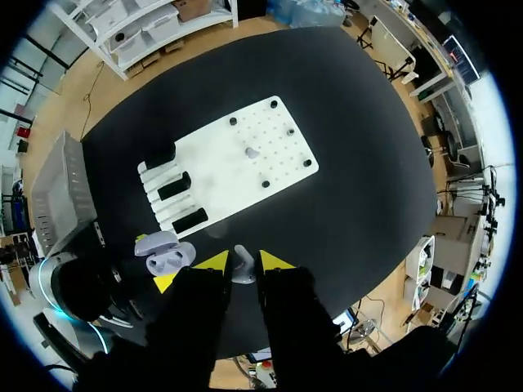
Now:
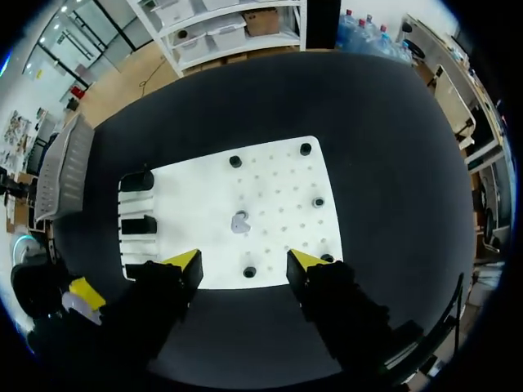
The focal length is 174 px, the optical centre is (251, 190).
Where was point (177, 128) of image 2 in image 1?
[177, 112]
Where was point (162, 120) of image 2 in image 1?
[159, 110]
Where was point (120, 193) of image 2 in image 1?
[143, 174]
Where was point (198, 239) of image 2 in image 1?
[224, 179]
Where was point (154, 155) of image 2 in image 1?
[165, 135]
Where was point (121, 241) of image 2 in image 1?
[155, 213]
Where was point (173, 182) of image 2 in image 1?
[191, 147]
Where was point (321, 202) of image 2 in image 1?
[292, 131]
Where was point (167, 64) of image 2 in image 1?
[106, 70]
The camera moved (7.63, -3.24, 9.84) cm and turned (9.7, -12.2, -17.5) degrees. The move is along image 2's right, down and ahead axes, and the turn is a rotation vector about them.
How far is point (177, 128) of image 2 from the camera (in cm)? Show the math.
Match in image 1: (177, 112)
Lens distortion: too large to triangulate
Depth by eye ≈ 22.8 cm
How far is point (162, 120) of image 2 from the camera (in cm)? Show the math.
Match in image 1: (159, 110)
Lens distortion: too large to triangulate
Depth by eye ≈ 23.9 cm
